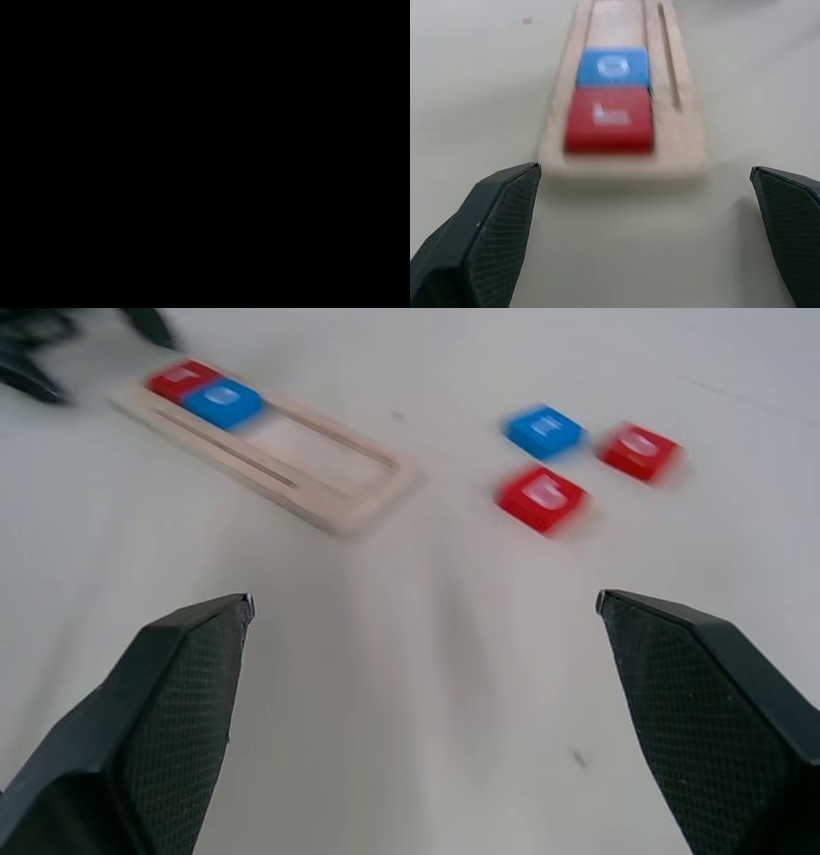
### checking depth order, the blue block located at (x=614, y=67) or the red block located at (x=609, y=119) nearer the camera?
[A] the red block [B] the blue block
A

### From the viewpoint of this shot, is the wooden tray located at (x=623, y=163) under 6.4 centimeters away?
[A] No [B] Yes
A

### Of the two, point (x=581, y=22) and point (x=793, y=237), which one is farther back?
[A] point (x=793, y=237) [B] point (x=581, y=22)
B

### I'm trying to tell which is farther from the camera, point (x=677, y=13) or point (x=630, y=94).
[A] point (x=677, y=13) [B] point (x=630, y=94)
A

